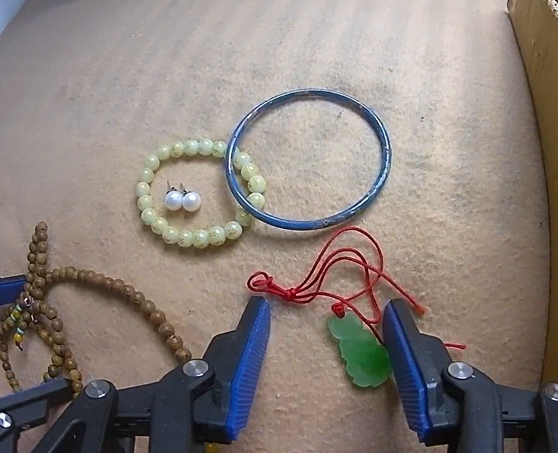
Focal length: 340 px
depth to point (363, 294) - 120 mm
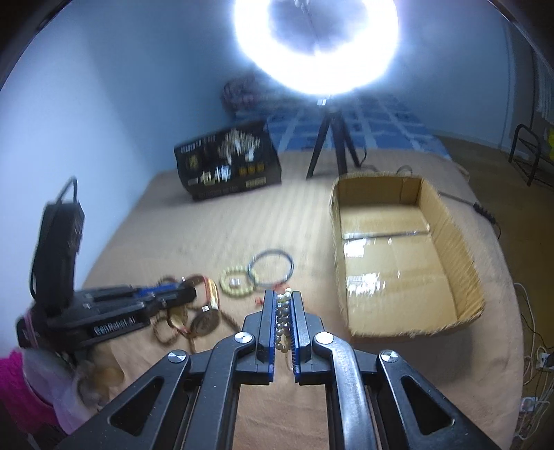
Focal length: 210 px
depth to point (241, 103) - 994 mm
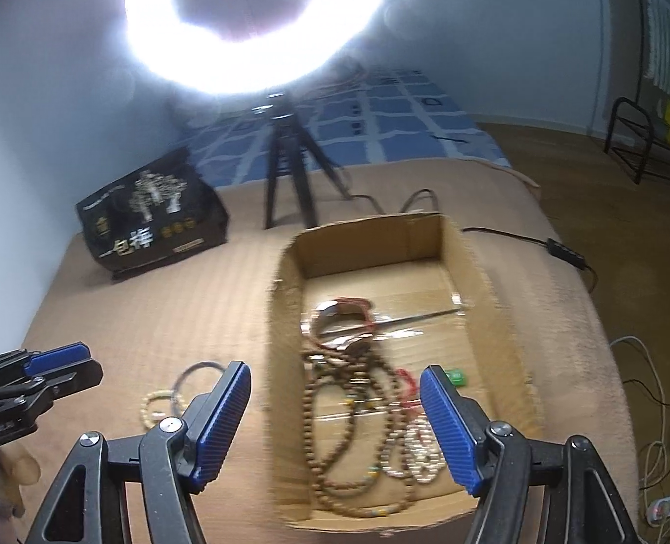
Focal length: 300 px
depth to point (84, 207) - 346 mm
